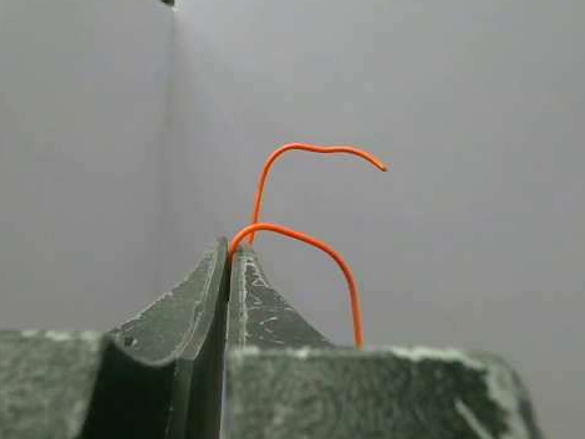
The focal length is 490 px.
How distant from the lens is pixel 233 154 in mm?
647

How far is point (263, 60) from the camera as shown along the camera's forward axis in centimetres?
61.2

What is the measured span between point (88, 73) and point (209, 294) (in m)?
0.504

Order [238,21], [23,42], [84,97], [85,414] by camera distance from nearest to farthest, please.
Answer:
[85,414], [23,42], [84,97], [238,21]

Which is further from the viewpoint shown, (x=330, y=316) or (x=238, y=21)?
(x=330, y=316)

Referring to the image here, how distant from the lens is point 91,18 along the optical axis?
0.514 meters

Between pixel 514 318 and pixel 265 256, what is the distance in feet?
1.003

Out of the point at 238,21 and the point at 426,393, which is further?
the point at 238,21

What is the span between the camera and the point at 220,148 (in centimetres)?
65.0

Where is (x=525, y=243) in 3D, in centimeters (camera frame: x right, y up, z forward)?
(25.0, -2.5, 54.6)

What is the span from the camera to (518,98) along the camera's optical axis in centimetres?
52.2

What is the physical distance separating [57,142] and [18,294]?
161 millimetres

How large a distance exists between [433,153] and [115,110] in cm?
37.9

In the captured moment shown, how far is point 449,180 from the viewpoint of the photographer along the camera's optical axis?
0.562 m

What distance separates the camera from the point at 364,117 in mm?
582

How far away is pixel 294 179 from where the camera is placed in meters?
0.628

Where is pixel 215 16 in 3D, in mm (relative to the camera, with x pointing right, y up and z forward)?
(-100, 265, 616)

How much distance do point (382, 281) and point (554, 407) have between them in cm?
22.1

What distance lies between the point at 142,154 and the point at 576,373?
0.565 metres

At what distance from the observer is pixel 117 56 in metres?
0.562

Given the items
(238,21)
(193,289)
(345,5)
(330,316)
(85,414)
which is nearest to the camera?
(85,414)

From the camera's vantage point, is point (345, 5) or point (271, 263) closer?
point (345, 5)

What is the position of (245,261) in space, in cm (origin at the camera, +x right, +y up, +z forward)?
(-1.2, -1.1, 12.2)
